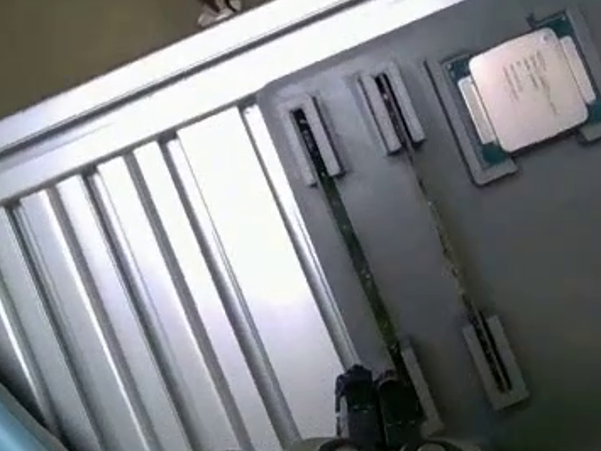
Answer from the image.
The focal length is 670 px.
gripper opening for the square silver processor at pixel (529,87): 3.8 cm
